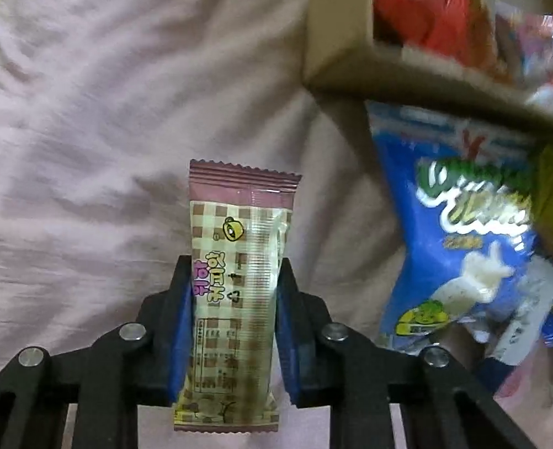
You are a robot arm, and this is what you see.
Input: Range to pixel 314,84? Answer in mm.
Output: 155mm
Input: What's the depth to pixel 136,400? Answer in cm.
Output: 6.7cm
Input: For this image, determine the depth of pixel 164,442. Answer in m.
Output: 0.129m
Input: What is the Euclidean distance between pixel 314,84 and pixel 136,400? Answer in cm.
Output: 14.9cm
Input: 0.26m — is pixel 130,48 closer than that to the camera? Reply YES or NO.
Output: YES
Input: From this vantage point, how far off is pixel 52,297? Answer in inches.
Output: 5.0in
